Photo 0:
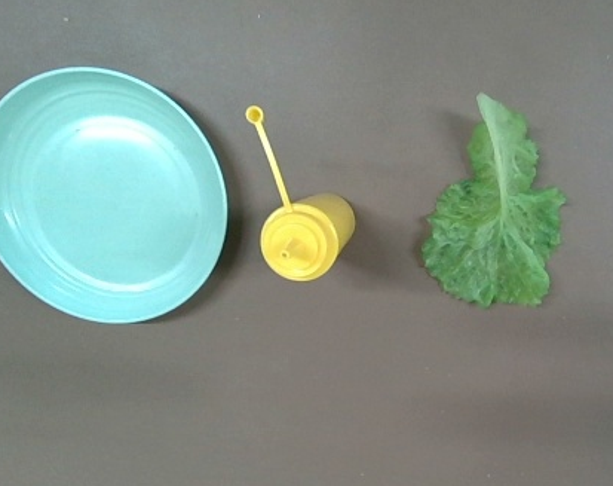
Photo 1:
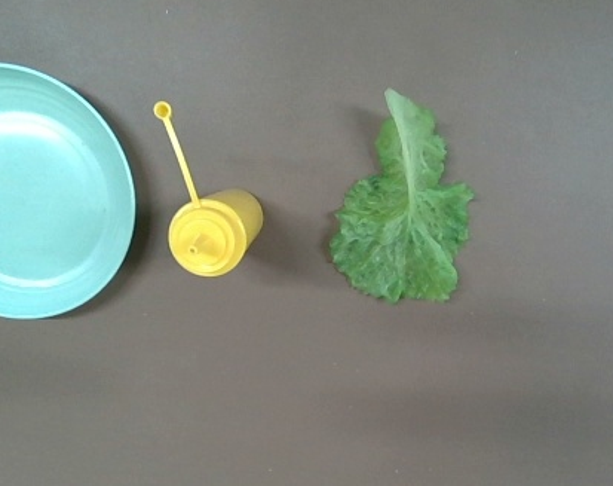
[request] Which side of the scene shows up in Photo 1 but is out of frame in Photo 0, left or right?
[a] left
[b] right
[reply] [b] right
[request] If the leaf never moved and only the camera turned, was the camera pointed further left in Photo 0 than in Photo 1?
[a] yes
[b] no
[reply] [a] yes
